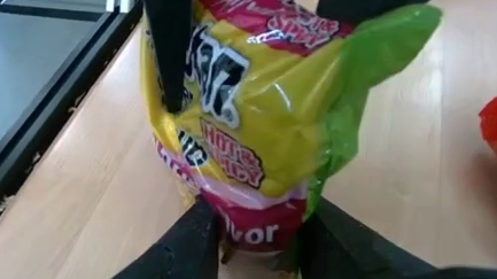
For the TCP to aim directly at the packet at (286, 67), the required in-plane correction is 4 millimeters right and 46 millimeters up.
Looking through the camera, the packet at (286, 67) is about 72 millimeters away.
